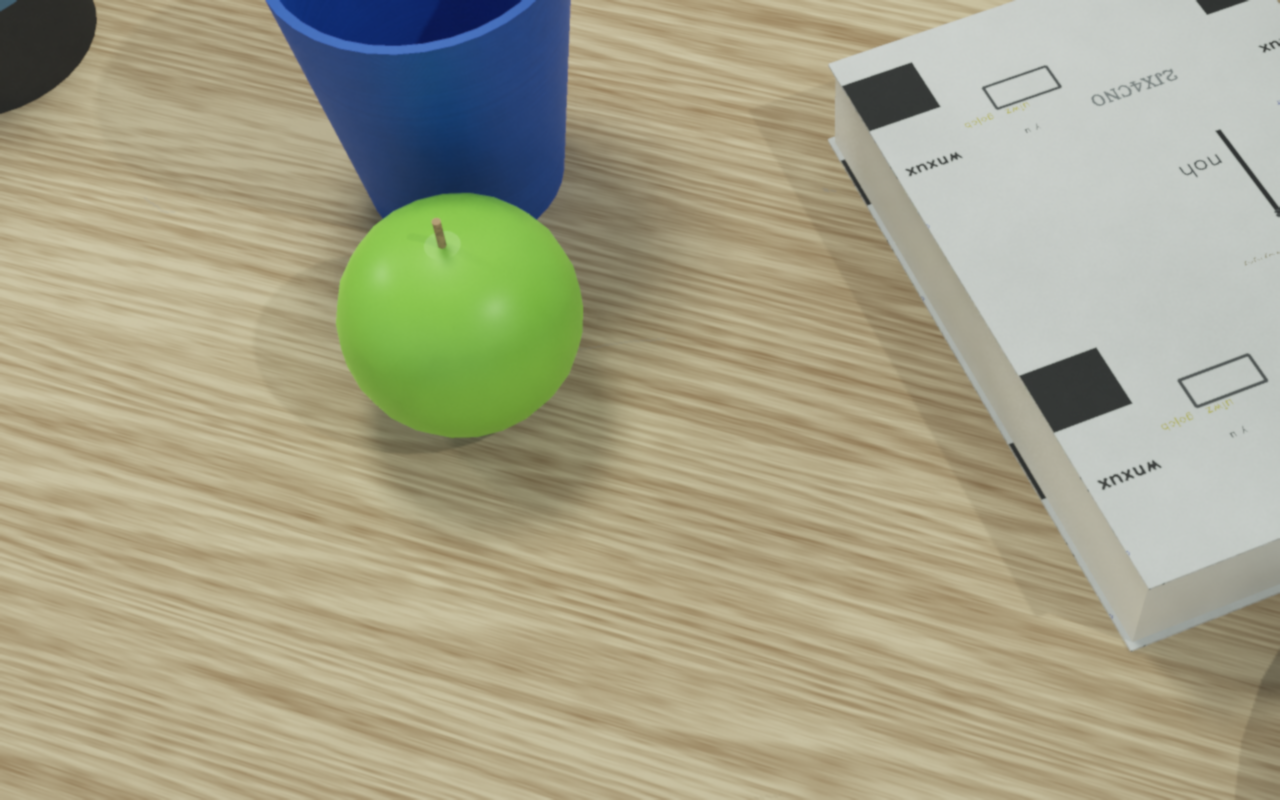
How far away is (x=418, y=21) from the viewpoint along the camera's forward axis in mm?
611

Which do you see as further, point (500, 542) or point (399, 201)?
point (399, 201)

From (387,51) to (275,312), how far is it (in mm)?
113

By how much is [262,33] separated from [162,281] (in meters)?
0.107

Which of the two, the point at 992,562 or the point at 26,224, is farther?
the point at 26,224

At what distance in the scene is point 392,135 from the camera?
1.812 ft

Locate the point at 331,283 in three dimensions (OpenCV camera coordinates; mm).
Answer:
(-95, -36, 602)

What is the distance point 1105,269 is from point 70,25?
1.150 ft

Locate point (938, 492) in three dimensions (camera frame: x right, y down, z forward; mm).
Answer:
(83, 26, 544)

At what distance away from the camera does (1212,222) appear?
0.546m

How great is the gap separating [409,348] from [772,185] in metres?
0.147

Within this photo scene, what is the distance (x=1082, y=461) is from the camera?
50.6 cm

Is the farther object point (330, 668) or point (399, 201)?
point (399, 201)

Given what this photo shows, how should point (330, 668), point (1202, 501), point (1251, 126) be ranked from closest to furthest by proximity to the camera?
point (1202, 501), point (330, 668), point (1251, 126)

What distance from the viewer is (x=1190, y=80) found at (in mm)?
576

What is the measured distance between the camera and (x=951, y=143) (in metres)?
0.569

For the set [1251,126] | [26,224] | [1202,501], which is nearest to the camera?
[1202,501]

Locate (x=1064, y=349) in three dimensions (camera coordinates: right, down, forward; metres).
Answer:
(0.114, -0.014, 0.526)

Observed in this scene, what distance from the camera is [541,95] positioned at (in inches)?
22.08

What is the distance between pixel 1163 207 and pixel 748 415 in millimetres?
131

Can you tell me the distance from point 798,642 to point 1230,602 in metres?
0.115

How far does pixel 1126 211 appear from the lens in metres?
0.550

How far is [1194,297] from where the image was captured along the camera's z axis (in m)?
0.532
